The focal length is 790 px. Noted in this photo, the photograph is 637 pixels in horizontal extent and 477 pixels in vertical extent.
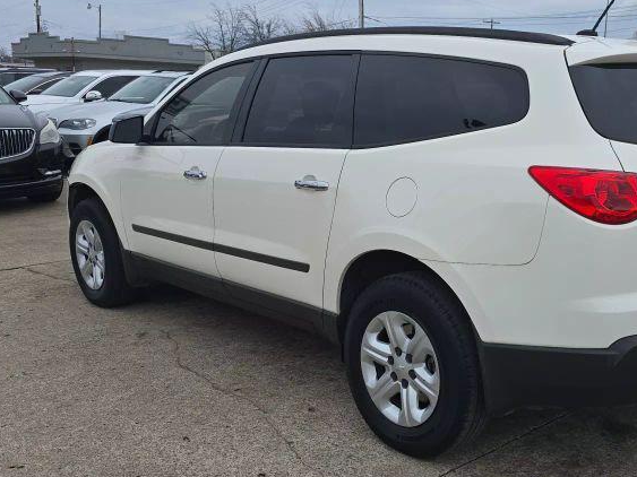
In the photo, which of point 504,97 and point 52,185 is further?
point 52,185

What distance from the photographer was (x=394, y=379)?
3244 mm

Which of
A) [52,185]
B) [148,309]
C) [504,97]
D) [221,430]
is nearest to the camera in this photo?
[504,97]

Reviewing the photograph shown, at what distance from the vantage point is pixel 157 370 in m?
4.33

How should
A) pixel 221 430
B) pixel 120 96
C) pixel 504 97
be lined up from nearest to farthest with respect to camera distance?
pixel 504 97
pixel 221 430
pixel 120 96

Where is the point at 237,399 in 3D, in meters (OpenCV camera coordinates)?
(-0.39, 0.78, 3.89)

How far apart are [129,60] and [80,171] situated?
72.6 metres

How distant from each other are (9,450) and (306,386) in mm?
1339

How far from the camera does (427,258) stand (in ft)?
9.75

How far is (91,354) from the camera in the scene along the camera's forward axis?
182 inches

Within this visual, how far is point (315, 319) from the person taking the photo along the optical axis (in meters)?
3.71

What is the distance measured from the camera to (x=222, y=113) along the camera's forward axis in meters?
4.35

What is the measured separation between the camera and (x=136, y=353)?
4.61 metres

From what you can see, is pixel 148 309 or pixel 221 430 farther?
pixel 148 309

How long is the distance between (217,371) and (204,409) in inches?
19.9

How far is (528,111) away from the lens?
2.85 m

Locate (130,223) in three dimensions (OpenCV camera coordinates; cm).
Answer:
(-114, -9, 502)

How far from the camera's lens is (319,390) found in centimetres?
397

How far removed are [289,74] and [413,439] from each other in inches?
75.7

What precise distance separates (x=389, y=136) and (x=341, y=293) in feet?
2.39

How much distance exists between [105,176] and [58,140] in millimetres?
4743

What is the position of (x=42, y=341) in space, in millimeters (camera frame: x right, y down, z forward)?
(-1595, 604, 4863)
